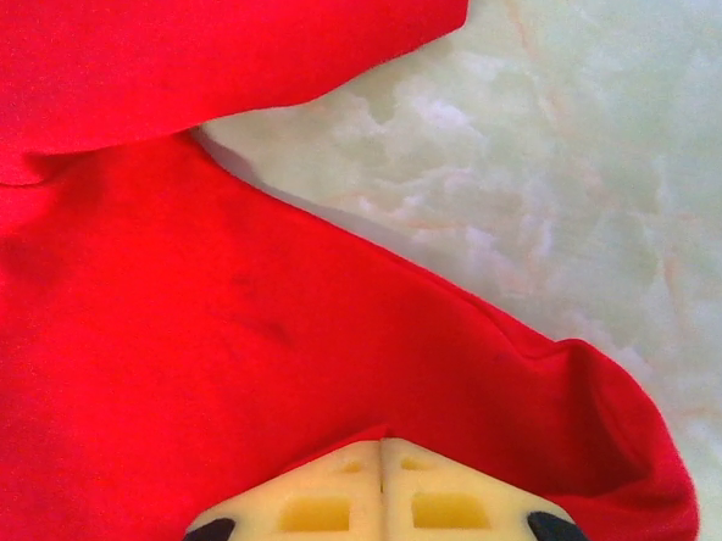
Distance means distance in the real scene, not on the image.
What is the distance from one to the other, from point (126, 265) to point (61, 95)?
4.1 centimetres

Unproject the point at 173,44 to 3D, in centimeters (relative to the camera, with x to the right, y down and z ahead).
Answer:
(-4.3, -5.2, 11.1)

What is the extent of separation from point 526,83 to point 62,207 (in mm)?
113

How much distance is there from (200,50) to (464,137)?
0.07 metres

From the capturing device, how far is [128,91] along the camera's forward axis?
0.11 metres

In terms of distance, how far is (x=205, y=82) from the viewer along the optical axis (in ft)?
0.36

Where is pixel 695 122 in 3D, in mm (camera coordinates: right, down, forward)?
(86, -38, 119)

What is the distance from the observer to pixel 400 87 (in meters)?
0.12

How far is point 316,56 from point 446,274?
0.06 meters

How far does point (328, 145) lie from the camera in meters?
0.12

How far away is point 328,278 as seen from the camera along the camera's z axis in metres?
0.11

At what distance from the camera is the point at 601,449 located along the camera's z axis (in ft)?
0.34

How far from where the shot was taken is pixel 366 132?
0.12m

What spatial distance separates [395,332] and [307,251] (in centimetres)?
2.7

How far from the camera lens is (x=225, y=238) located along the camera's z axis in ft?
0.36

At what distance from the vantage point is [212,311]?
0.11 meters

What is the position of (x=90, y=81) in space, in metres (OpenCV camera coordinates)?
(-0.061, -0.043, 0.109)
